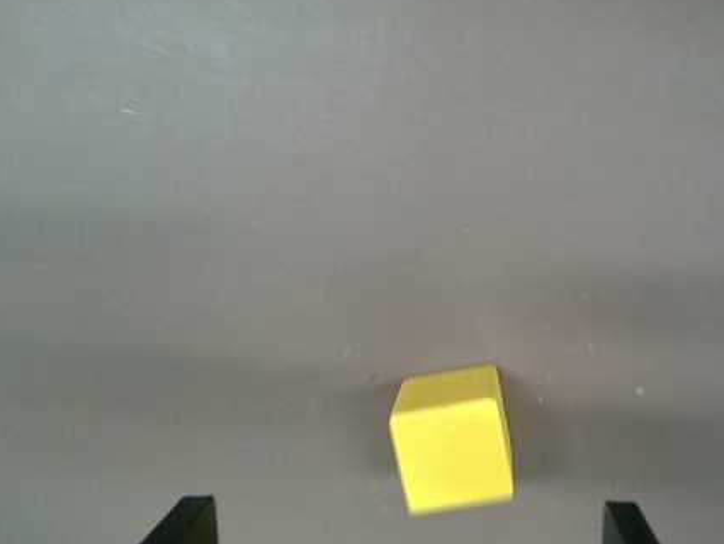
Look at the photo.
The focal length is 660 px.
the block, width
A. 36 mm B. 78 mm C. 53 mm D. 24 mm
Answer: C
